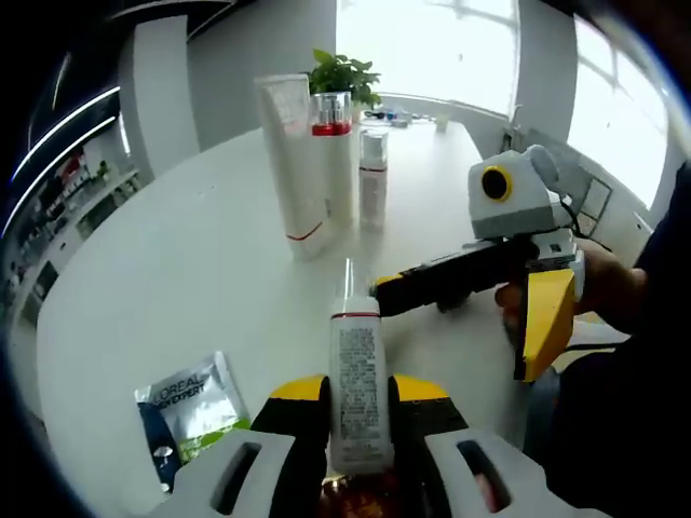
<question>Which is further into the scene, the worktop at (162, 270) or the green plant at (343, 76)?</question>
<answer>green plant</answer>
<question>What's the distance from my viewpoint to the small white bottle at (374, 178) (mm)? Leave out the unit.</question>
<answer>227</answer>
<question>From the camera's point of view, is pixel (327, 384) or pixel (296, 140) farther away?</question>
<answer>pixel (296, 140)</answer>
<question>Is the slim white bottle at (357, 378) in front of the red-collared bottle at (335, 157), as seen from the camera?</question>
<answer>Yep</answer>
